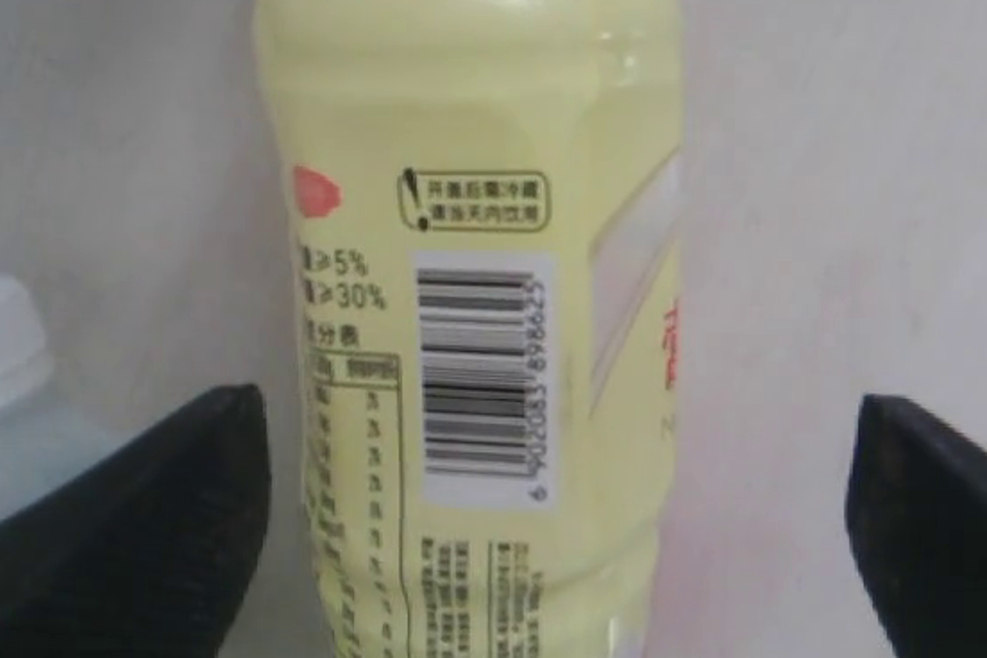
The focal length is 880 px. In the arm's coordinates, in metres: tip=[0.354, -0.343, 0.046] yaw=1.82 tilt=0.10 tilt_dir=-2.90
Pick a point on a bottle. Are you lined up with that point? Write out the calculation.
Bottle: at (469, 33)
Where the gripper would land: (571, 455)
Gap right in the picture ~ -0.012 m
Gap up in the picture ~ 0.057 m
Picture right, in the arm's axes = (cos(yaw), sin(yaw)) = (cos(1.82), sin(1.82)) = (-0.247, 0.969)
Picture up, in the arm's axes = (-sin(yaw), cos(yaw)) = (-0.969, -0.247)
Move = gap right * picture right + gap up * picture up = -0.012 * (-0.247, 0.969) + 0.057 * (-0.969, -0.247) = (-0.052, -0.026) m
New position = tip + move = (0.354, -0.343) + (-0.052, -0.026) = (0.302, -0.369) m
Length of the move = sqrt((-0.052)**2 + (-0.026)**2) = 0.058 m
Lined up (within 0.02 m)? 0.058 >= 0.02, so no
